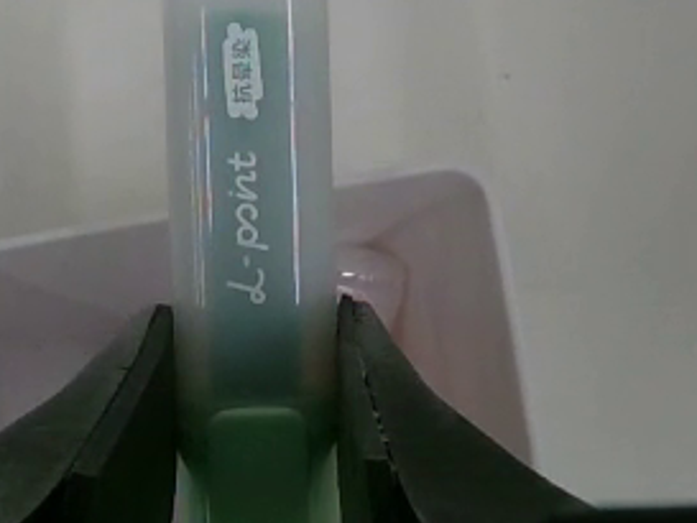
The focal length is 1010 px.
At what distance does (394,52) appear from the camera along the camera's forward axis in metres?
0.342

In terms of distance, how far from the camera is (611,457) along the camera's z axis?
326 mm

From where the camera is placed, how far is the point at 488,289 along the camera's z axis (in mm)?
186

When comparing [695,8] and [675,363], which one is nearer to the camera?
[675,363]

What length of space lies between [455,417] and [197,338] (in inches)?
1.84

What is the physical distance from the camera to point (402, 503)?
7.9 centimetres

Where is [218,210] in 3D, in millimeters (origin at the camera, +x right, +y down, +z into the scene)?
(-18, -7, 136)

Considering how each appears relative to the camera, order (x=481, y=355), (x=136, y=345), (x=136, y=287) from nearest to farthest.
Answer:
1. (x=136, y=345)
2. (x=481, y=355)
3. (x=136, y=287)

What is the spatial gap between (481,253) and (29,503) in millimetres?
121

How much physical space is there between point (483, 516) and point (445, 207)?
12.1cm

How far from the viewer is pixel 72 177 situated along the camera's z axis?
0.303 metres

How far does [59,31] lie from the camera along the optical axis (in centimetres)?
31.3

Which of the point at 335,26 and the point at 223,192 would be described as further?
the point at 335,26

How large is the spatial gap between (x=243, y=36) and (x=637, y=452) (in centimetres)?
23.8

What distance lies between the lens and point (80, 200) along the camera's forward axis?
0.991ft

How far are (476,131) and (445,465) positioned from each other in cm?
26.4

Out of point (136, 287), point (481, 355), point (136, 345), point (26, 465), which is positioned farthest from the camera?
point (136, 287)

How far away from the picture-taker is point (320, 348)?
140mm

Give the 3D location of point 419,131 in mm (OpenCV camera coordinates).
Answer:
(23, -44, 337)

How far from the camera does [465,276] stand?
0.191 meters

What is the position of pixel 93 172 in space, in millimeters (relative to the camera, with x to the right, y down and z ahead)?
(-78, -27, 305)

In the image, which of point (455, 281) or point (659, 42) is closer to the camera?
point (455, 281)
